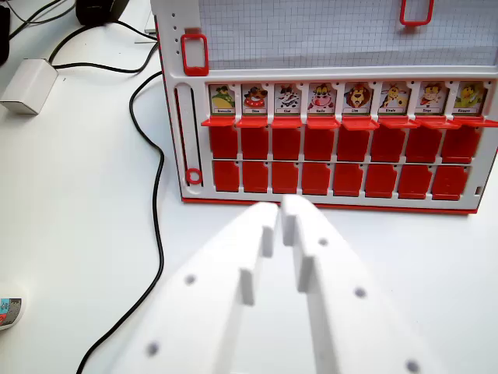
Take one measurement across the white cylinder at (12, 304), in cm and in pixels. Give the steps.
Real size ≈ 4.2 cm
Edge pixels: (12, 284), (12, 325)
Size in pixels = 325 − 284 = 41 px
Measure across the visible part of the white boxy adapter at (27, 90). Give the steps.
Real size ≈ 8.9 cm
Edge pixels: (16, 112), (45, 60)
Size in pixels = √((45 − 16)² + (112 − 60)²) = 60 px
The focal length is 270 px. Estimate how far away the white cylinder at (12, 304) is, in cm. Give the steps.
Distance from the camera = focal length × real size / size in pixels = 270 × 4.2 / 41 = 27.7 cm
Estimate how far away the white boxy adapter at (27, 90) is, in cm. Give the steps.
Distance from the camera = focal length × real size / size in pixels = 270 × 8.9 / 60 = 40.0 cm
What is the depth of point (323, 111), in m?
0.255
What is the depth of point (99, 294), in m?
0.266
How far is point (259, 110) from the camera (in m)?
0.260
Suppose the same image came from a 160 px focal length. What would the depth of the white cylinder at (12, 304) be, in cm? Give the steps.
Distance from the camera = focal length × real size / size in pixels = 160 × 4.2 / 41 = 16.4 cm
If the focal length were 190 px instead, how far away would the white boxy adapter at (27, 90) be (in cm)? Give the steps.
Distance from the camera = focal length × real size / size in pixels = 190 × 8.9 / 60 = 28.2 cm
